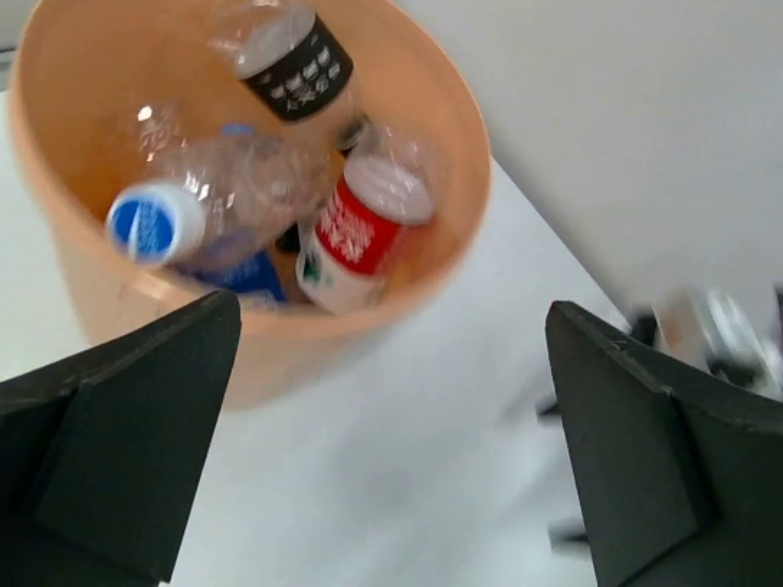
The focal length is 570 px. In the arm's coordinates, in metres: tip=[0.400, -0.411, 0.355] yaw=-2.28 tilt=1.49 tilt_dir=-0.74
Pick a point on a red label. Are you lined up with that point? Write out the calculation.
Red label: pixel (356, 230)
Going straight down, the gripper lands at: (206, 507)
Error right in the picture ≈ 0.031 m
Error up in the picture ≈ 0.125 m
Picture right, in the arm's axes = (cos(yaw), sin(yaw)) = (cos(-2.28), sin(-2.28)) = (-0.651, -0.759)
Picture up, in the arm's axes = (-sin(yaw), cos(yaw)) = (0.759, -0.651)
Move = error right * picture right + error up * picture up = 0.031 * (-0.651, -0.759) + 0.125 * (0.759, -0.651) = (0.075, -0.105) m
Goal = tip + move = (0.400, -0.411) + (0.075, -0.105) = (0.475, -0.516) m
Length of the move = sqrt(0.075^2 + (-0.105)^2) = 0.129 m
Lined up (within 0.02 m)? 0.129 >= 0.02, so no
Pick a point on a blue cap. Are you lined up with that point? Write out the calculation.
Blue cap: pixel (148, 223)
Going straight down, the gripper lands at: (206, 507)
Error right in the picture ≈ -0.068 m
Error up in the picture ≈ 0.044 m
Picture right, in the arm's axes = (cos(yaw), sin(yaw)) = (cos(-2.28), sin(-2.28)) = (-0.651, -0.759)
Picture up, in the arm's axes = (-sin(yaw), cos(yaw)) = (0.759, -0.651)
Move = error right * picture right + error up * picture up = -0.068 * (-0.651, -0.759) + 0.044 * (0.759, -0.651) = (0.078, 0.023) m
Goal = tip + move = (0.400, -0.411) + (0.078, 0.023) = (0.478, -0.388) m
Length of the move = sqrt(0.078^2 + 0.023^2) = 0.081 m
Lined up (within 0.02 m)? 0.081 >= 0.02, so no
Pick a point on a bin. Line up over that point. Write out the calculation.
Bin: pixel (442, 84)
Going straight down, the gripper lands at: (206, 507)
Error right in the picture ≈ 0.062 m
Error up in the picture ≈ 0.212 m
Picture right, in the arm's axes = (cos(yaw), sin(yaw)) = (cos(-2.28), sin(-2.28)) = (-0.651, -0.759)
Picture up, in the arm's axes = (-sin(yaw), cos(yaw)) = (0.759, -0.651)
Move = error right * picture right + error up * picture up = 0.062 * (-0.651, -0.759) + 0.212 * (0.759, -0.651) = (0.121, -0.185) m
Goal = tip + move = (0.400, -0.411) + (0.121, -0.185) = (0.521, -0.596) m
Length of the move = sqrt(0.121^2 + (-0.185)^2) = 0.221 m
Lined up already (within 0.02 m)? 0.221 >= 0.02, so no
